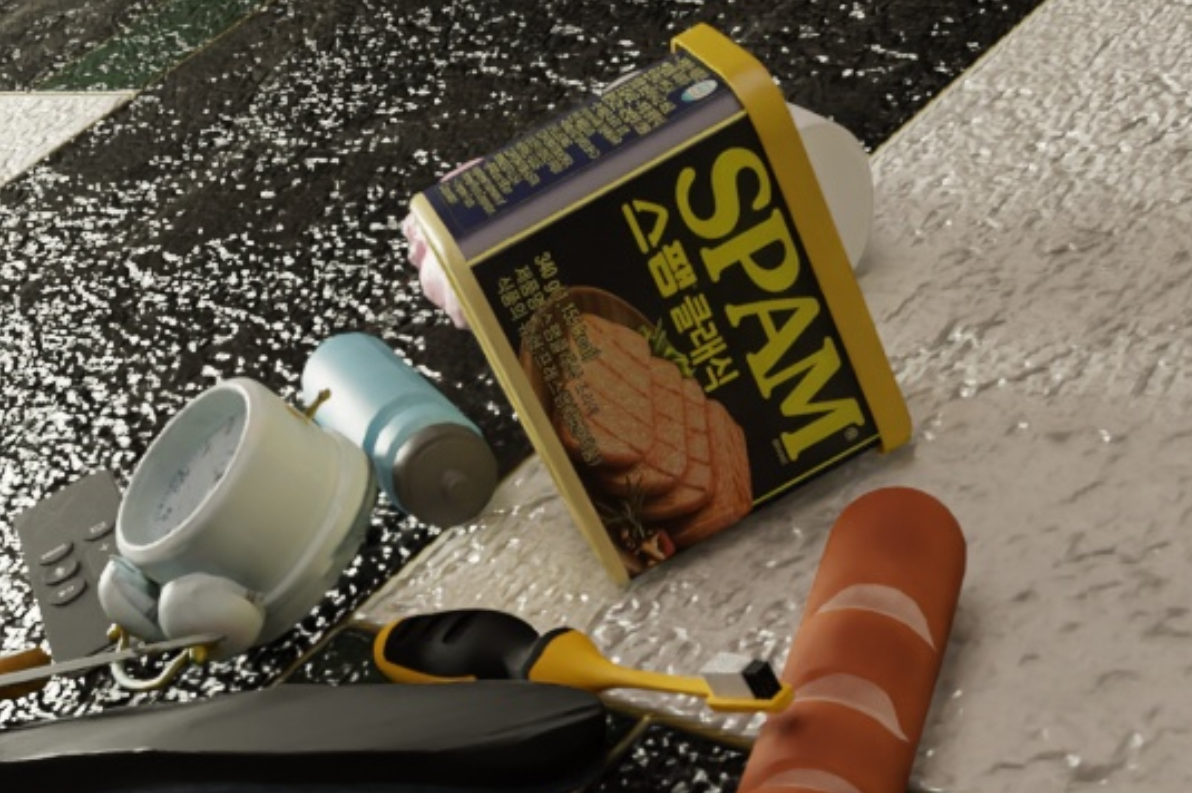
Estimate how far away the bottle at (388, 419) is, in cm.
74.0
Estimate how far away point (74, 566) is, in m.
0.786
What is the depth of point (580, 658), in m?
0.552
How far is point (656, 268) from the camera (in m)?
0.590
